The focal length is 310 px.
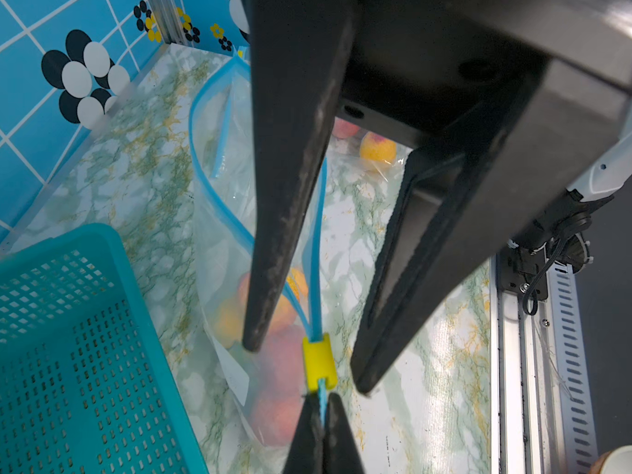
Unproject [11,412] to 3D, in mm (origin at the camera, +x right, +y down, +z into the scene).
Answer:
(-361, 194, 369)

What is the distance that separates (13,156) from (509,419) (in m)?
0.790

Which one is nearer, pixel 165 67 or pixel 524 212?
pixel 524 212

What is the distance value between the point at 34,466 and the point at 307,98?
49.9 centimetres

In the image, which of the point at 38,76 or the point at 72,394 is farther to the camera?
the point at 38,76

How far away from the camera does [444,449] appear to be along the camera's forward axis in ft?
1.220

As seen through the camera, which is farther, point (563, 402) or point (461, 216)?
point (563, 402)

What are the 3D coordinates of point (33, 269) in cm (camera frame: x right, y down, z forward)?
(-32.3, 3.5, 35.5)

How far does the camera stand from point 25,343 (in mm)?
401

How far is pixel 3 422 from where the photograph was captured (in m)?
0.366

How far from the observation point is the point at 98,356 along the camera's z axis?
403 mm

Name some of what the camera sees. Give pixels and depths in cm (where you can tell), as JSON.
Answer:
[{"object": "teal mesh basket", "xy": [18, 372]}, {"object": "yellow slider", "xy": [319, 364], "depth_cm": 9.7}]

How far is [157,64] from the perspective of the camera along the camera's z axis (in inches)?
25.67

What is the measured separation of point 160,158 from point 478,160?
1.912 ft

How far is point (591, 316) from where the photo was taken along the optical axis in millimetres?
451

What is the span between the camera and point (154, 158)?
1.783ft

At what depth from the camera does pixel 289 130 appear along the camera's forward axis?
0.213 ft

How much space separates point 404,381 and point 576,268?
331mm
